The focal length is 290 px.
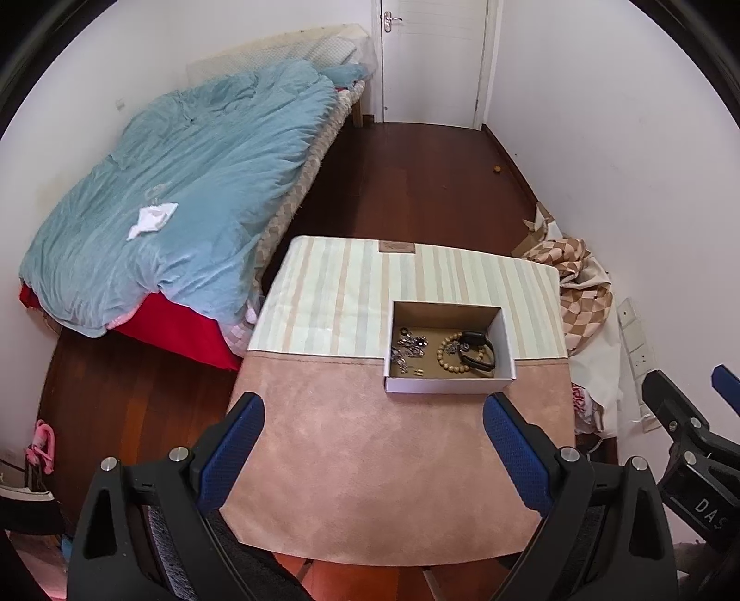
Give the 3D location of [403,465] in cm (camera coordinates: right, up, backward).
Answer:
(4.3, -21.2, -35.8)

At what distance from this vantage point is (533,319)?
0.477 metres

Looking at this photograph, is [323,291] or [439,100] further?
[439,100]

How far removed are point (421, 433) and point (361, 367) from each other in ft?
0.455

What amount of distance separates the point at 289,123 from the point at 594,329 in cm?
115.4

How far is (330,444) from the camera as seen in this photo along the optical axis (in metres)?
0.376

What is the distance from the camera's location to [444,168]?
1573 millimetres

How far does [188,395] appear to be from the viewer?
2.773ft

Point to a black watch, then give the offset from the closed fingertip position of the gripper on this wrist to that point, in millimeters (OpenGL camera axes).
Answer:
(476, 351), offset (173, -26, -315)

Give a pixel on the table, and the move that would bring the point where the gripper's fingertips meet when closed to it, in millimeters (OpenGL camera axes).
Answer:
(379,485), offset (11, -202, -212)

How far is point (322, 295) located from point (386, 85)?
2.183 m

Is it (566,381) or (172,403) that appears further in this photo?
(172,403)

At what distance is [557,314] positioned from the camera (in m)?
0.481

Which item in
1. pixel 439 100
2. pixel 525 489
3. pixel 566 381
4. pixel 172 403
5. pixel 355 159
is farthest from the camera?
pixel 439 100

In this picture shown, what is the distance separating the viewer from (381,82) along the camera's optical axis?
1.710 m

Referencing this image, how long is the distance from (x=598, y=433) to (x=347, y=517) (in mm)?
800

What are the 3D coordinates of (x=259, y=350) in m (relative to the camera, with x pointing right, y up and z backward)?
(-0.193, -0.063, -0.458)

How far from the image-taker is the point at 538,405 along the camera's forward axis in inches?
15.36

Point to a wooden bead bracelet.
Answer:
(451,354)

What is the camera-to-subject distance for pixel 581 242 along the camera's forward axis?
77.8cm
